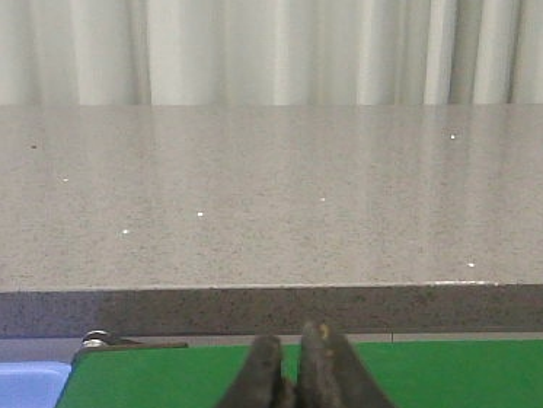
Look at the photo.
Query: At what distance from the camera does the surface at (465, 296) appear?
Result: 541 millimeters
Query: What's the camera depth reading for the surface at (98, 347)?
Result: 510 millimeters
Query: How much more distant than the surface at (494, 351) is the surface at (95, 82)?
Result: 660 millimeters
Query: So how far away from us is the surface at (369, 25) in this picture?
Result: 1102 millimeters
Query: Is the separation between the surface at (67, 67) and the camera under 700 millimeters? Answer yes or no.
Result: No
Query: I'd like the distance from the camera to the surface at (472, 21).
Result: 1134 millimeters
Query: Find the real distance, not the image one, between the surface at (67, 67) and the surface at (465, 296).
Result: 825 millimeters
